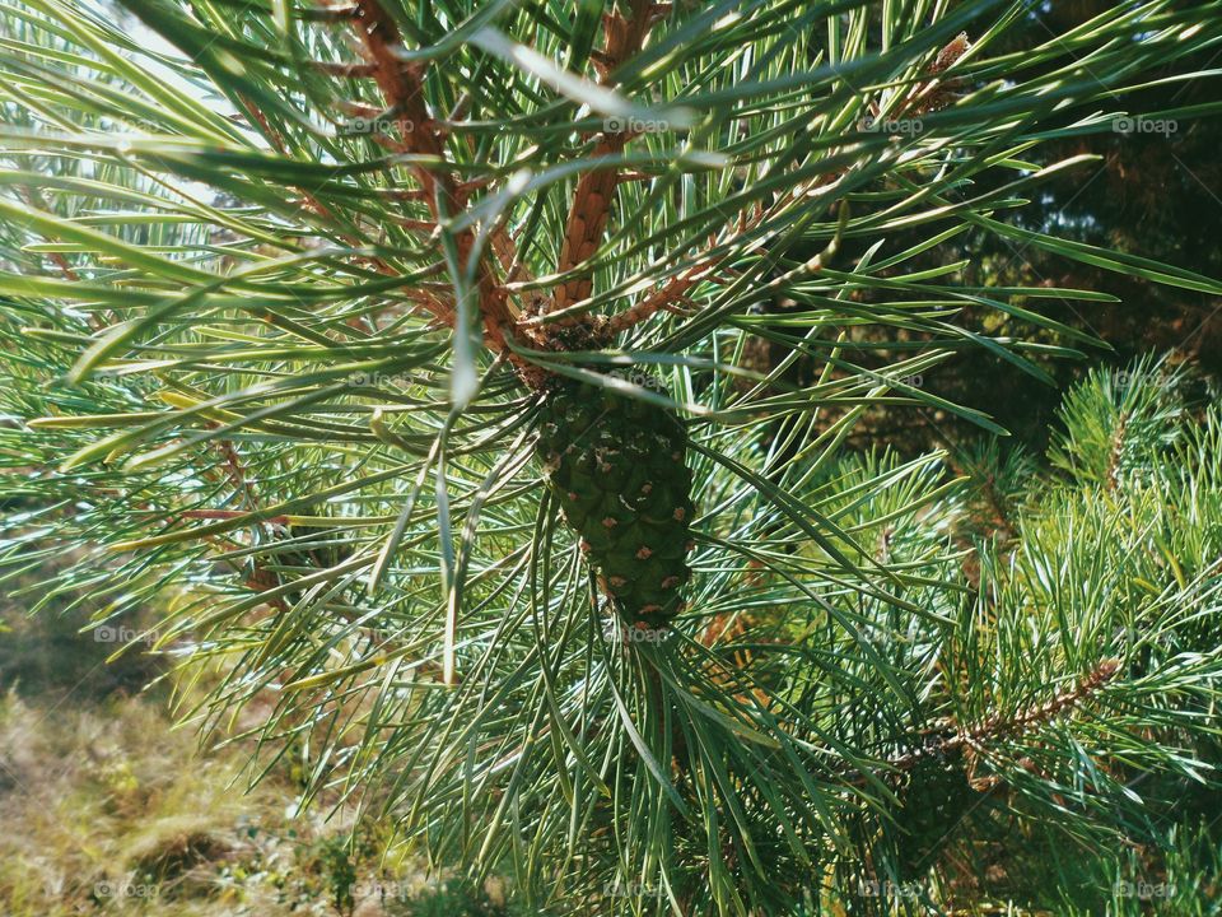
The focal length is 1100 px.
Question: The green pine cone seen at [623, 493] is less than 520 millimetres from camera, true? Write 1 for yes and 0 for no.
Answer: 1

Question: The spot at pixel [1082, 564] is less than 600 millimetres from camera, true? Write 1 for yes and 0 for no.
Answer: 1

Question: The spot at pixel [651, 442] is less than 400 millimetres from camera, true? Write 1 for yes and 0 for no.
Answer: 1

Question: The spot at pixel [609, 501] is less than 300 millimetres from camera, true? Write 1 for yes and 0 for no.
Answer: 1

